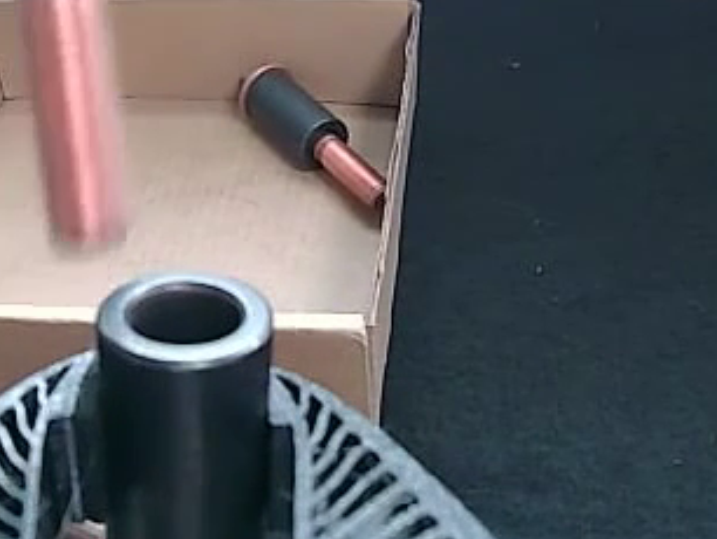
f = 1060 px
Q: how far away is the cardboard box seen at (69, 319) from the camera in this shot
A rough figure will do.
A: 24 cm
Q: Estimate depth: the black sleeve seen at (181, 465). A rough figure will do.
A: 11 cm
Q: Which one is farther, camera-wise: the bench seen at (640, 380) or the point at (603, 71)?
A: the point at (603, 71)
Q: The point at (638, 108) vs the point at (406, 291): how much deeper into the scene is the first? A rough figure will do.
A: 6 cm
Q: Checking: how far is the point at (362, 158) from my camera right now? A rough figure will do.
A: 35 cm
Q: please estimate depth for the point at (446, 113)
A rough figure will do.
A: 38 cm
